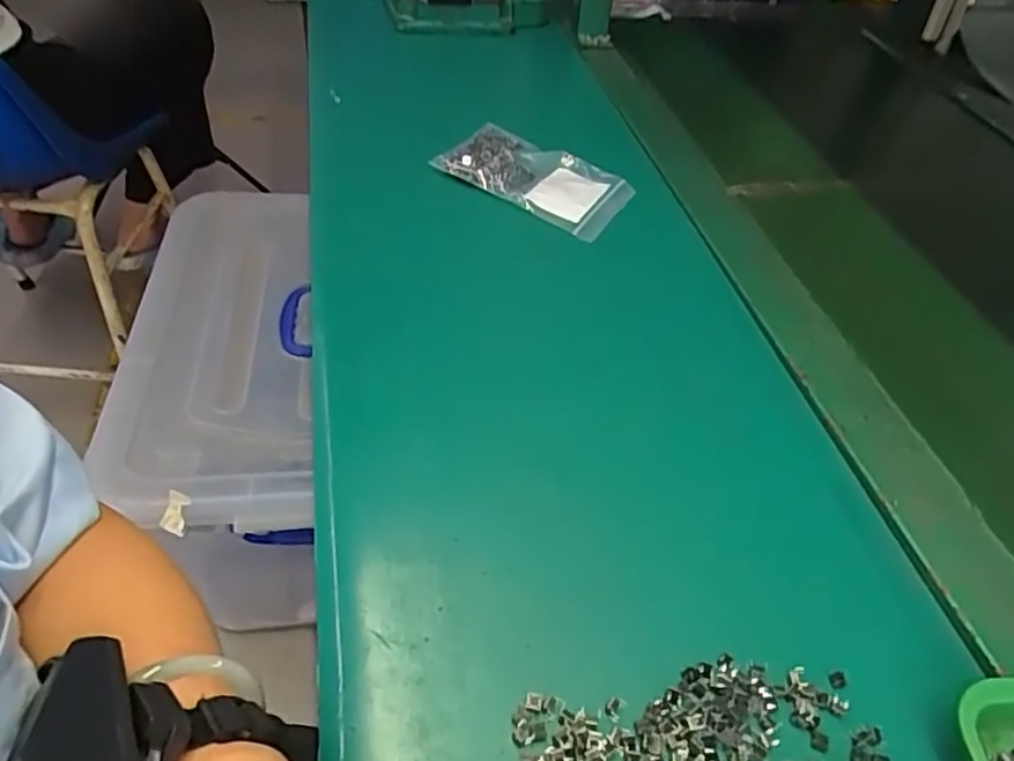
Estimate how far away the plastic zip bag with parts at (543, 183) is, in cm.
57.7
